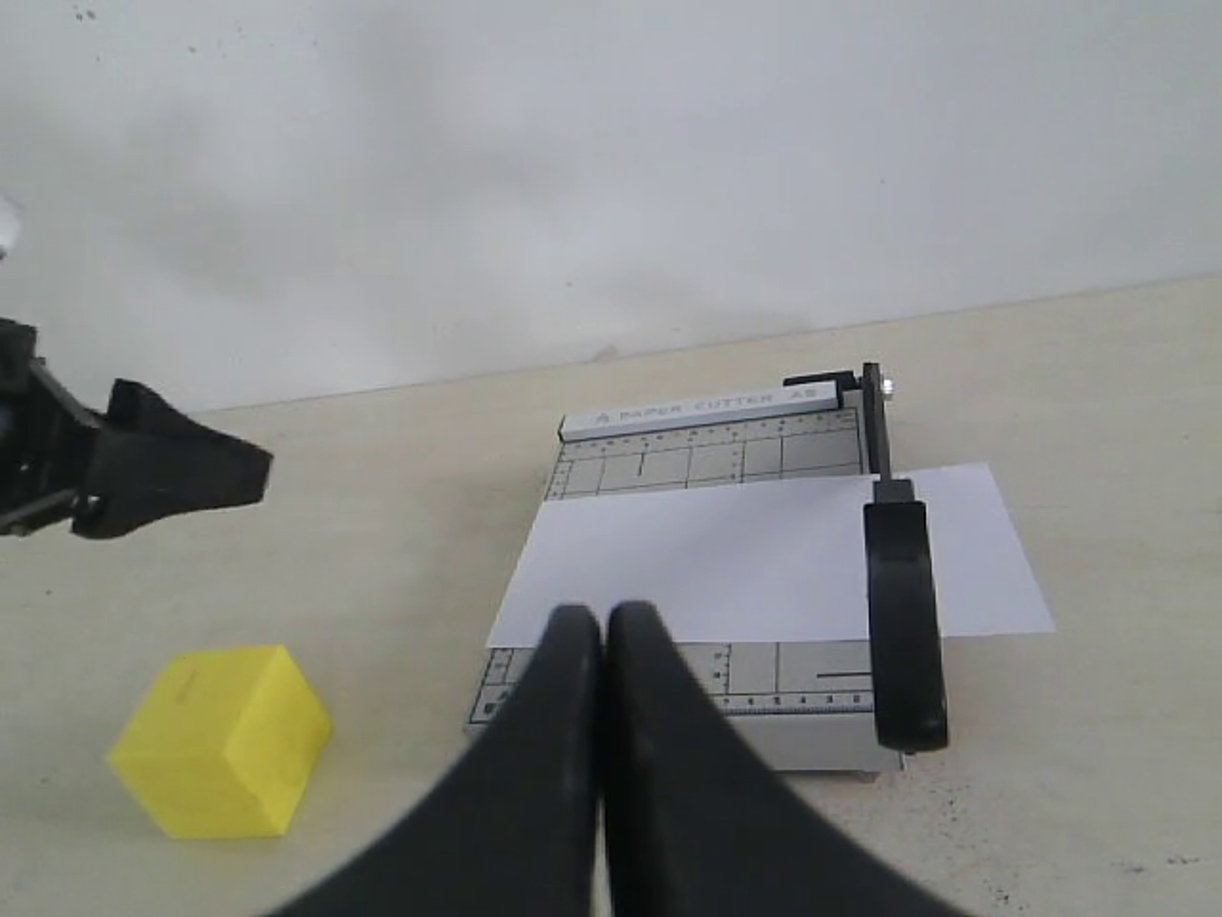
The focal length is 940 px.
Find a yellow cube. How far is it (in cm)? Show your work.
Location: (218, 749)
Endpoints: (147, 692), (303, 788)
Span in the image = sqrt((303 - 147)^2 + (788 - 692)^2) = 183 px
Real span: about 8.5 cm
Distance from the camera = focal length * real span / span in the image = 940 * 8.5 / 183 = 43.7 cm
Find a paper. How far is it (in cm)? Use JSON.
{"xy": [739, 562], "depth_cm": 43.8}
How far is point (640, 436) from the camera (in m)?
0.547
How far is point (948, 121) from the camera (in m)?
0.558
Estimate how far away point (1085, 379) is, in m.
0.533
